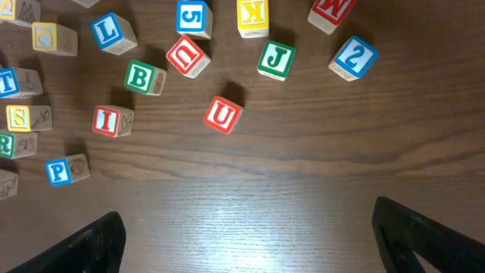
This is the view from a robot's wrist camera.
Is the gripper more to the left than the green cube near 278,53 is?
Yes.

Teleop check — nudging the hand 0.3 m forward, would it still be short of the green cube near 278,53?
No.

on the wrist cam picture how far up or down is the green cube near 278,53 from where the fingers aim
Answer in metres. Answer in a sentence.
Move 0.045 m up.

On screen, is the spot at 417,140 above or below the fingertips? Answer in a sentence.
In the camera image, the spot at 417,140 is above the fingertips.

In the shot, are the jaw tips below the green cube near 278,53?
Yes.

